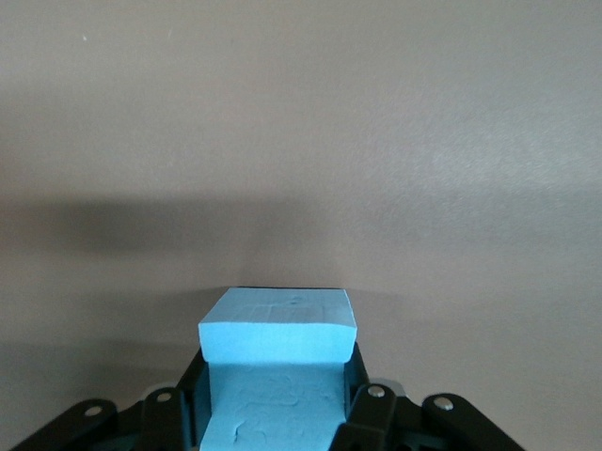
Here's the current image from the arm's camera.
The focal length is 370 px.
(1) What's nearer the camera in this picture, the point at 526,25 or the light blue block located at 279,351? Reply in plain English.
Solution: Looking at the point at 526,25 and the light blue block located at 279,351, the camera sits closer to the light blue block located at 279,351.
(2) Tell me how far into the scene the point at 446,158 sits, measured from the camera. Reply in plain English.
Solution: The point at 446,158 appears at a camera distance of 18.8 cm.
(3) How far away does the point at 565,275 sit from the point where this was shot? Reply in plain English.
Solution: From the lens, the point at 565,275 is about 19.0 cm away.
(4) What distance separates the point at 499,370 from the camera? Reply in plain English.
Solution: The range from the camera to the point at 499,370 is 19.6 cm.
(5) I'd like the distance from the camera to the point at 198,234. Reply in plain English.
Solution: The distance between the lens and the point at 198,234 is 19.7 cm.
(6) Distance between the light blue block located at 279,351 and the point at 499,370 please
Reply in plain English.
Solution: Taking depth into account, the light blue block located at 279,351 and the point at 499,370 are 13.4 cm apart.
(7) How far back from the lens is the point at 580,114? Reply in plain English.
Solution: The depth of the point at 580,114 is 18.3 cm.
